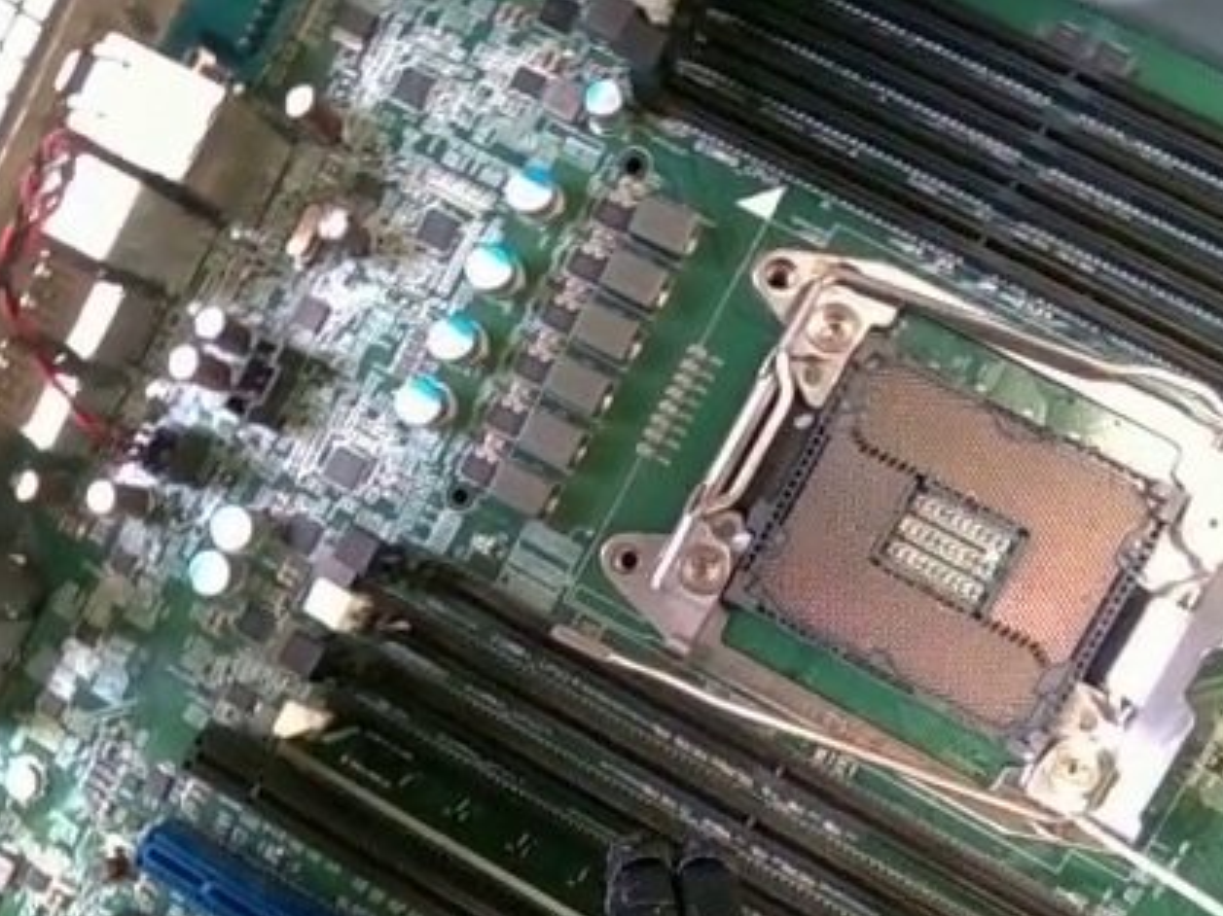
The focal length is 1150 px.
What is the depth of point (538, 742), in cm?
20.5
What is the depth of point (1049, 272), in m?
0.19
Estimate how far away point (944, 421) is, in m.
0.19
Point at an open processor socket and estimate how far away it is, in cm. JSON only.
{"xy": [941, 538], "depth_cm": 19.5}
